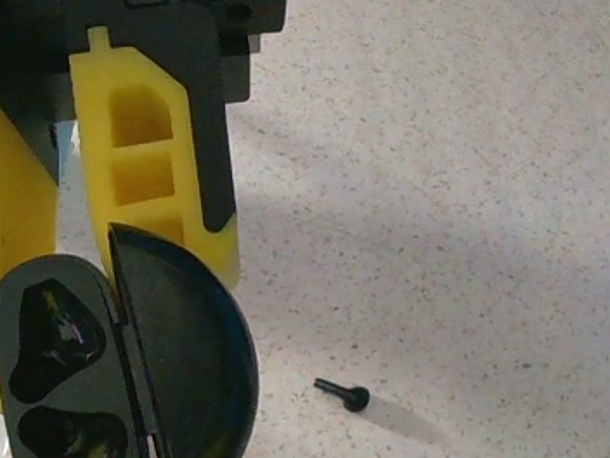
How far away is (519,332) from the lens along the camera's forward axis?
0.42 metres

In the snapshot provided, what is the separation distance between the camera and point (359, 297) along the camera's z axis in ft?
1.41

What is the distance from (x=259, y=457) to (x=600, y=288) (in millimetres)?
252

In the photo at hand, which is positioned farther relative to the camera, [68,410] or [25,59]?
[25,59]

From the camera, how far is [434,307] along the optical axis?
428 millimetres

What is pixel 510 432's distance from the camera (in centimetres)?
38.2

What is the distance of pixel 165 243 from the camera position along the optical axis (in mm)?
109

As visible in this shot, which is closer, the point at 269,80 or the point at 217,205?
the point at 217,205

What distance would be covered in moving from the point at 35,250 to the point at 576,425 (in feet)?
1.15

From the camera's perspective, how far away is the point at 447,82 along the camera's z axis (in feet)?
1.83

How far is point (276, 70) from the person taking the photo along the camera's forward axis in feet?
1.80

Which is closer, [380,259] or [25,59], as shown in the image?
[25,59]

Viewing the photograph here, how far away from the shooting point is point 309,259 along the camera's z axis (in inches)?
17.42

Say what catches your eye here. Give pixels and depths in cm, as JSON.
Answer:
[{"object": "earbud", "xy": [343, 391], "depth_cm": 37.9}]

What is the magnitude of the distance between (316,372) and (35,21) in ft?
0.96

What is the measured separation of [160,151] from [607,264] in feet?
1.36

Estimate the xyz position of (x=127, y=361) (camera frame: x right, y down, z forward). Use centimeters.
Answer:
(-2.9, 2.2, 10.9)

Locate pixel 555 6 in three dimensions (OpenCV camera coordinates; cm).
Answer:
(23.4, -20.8, 63.7)
